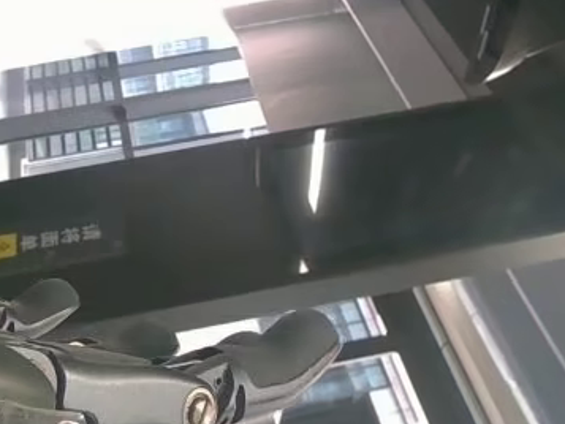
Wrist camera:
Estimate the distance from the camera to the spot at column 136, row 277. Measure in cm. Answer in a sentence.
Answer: The depth of the spot at column 136, row 277 is 49.1 centimeters.
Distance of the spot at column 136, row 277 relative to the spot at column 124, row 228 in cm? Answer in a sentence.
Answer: The actual distance between the spot at column 124, row 228 and the spot at column 136, row 277 is close to 4.5 centimeters.
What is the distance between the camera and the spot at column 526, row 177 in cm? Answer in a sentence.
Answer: In camera coordinates, the spot at column 526, row 177 has a depth of 56.8 centimeters.
